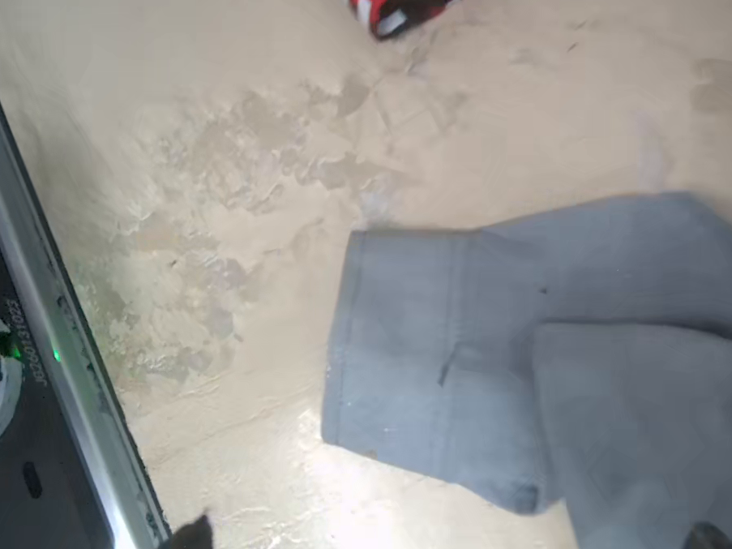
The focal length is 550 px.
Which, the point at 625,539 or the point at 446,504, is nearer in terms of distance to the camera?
the point at 625,539

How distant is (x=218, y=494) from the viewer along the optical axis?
250 mm

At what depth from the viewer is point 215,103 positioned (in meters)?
0.281

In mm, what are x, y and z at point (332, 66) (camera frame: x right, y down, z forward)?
(-14, -94, 266)

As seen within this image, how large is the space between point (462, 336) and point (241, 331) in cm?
10.4

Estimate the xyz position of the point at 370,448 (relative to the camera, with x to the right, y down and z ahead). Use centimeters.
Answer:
(0.3, 6.3, 21.9)

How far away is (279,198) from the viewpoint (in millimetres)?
263

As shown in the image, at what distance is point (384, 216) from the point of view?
0.811ft

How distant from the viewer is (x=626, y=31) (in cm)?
22.6

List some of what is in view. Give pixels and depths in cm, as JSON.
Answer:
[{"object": "cuff", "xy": [409, 345], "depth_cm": 20.9}]

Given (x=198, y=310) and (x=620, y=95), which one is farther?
(x=198, y=310)

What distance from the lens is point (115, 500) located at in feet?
0.851

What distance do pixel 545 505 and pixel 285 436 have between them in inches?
4.38

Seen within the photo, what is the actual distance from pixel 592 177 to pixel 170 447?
21.5 centimetres

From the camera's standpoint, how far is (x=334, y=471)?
0.778 feet

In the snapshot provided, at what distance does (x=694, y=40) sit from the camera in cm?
21.7

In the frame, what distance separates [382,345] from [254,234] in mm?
90

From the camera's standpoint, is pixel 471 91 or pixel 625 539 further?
pixel 471 91
